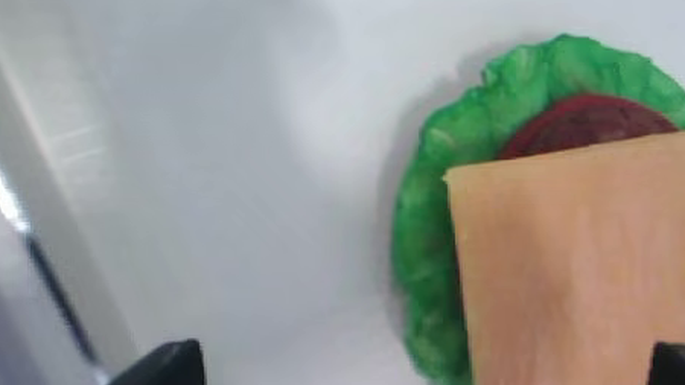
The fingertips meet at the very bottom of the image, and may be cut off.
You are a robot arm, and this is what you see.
Determine whether the gripper is lined up with the cheese to a tolerance of 0.02 metres. Write 1 for yes and 0 for no. -> 0
Along the gripper's pointing direction, would the cheese lie beyond a 0.1 metres advance? Write 1 for yes and 0 for no. -> 0
